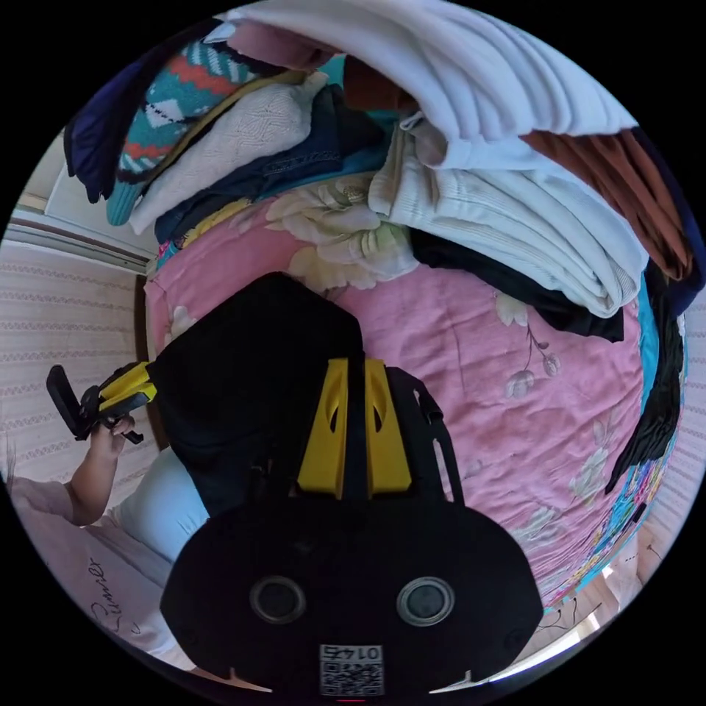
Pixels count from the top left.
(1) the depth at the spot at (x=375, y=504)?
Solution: Roughly 48mm
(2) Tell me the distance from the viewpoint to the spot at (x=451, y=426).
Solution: Roughly 204mm
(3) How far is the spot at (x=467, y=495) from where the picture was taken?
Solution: Roughly 204mm
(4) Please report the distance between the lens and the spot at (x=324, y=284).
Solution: Roughly 209mm
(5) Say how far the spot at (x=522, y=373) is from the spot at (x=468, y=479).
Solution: Roughly 142mm
